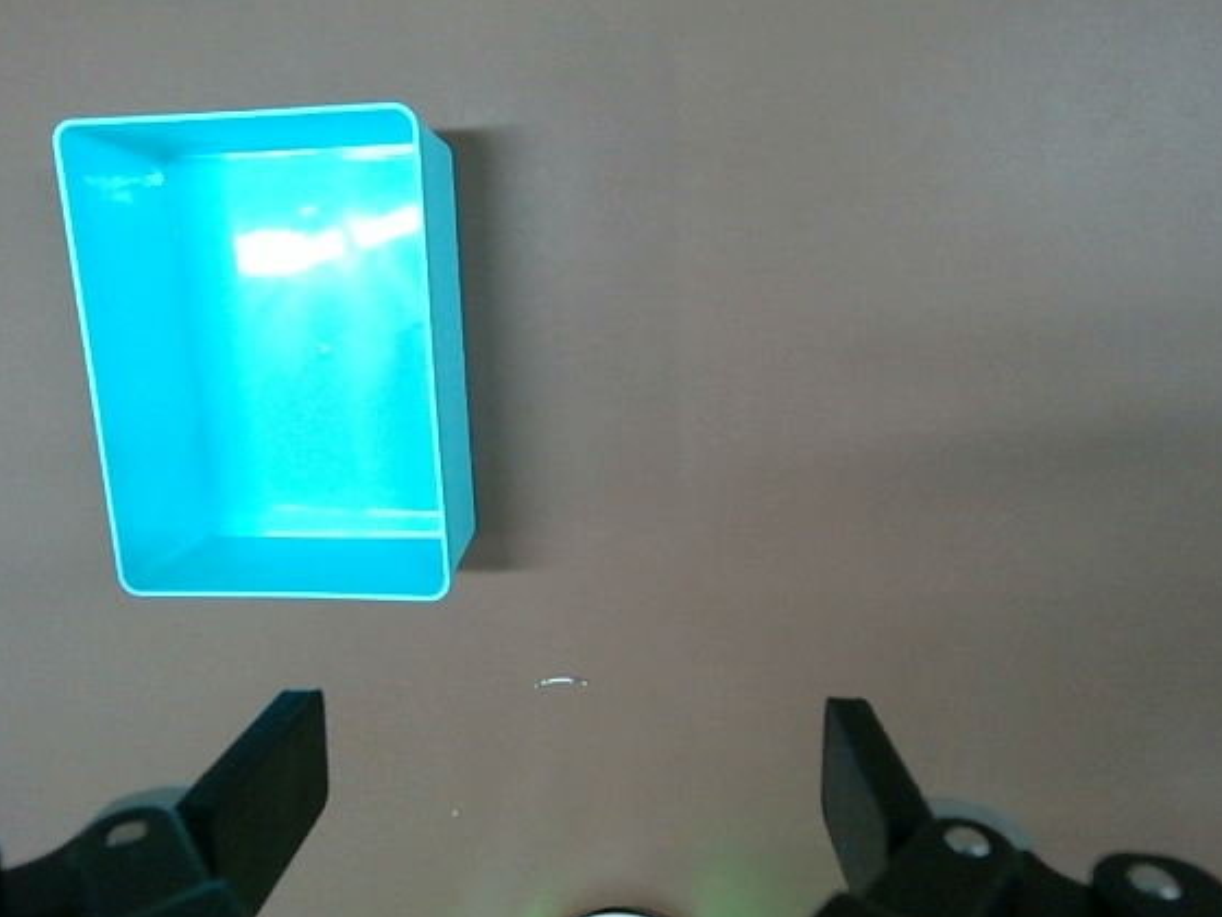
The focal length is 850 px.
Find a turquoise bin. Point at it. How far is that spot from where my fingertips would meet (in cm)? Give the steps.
Where the fingertips would meet: at (575, 746), depth ≈ 16.4 cm
Turquoise bin: at (265, 254), depth ≈ 63.8 cm
Ahead = object depth − fingertip depth = 63.8 − 16.4 = 47.4 cm
Right of the fingertips ≈ -26.5 cm
Down from the fingertips ≈ -19.3 cm
Total distance = √(ahead² + right² + down²) = √(47.4² + (-26.5)² + (-19.3)²) = 57.6 cm
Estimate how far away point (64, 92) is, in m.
0.627
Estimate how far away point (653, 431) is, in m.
0.637
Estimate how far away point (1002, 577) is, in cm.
63.5
